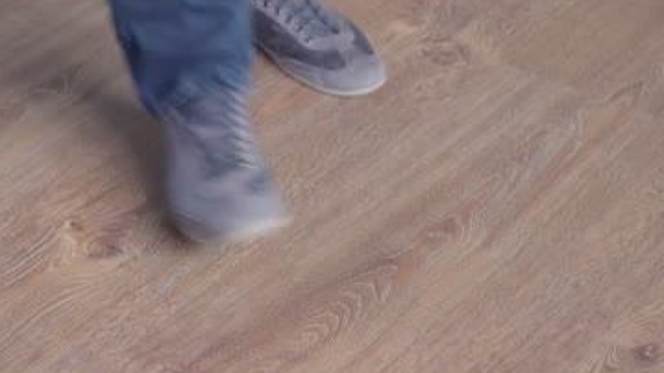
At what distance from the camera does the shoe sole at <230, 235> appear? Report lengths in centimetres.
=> Roughly 220.4 cm from the viewpoint.
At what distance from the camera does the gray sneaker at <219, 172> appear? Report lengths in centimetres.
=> Roughly 221.6 cm from the viewpoint.
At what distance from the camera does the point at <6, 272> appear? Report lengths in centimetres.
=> Roughly 223.5 cm from the viewpoint.
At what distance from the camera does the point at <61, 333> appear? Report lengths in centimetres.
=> Roughly 216.2 cm from the viewpoint.
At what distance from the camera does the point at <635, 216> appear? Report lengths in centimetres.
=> Roughly 223.6 cm from the viewpoint.
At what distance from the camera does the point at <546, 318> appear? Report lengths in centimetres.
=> Roughly 213.4 cm from the viewpoint.
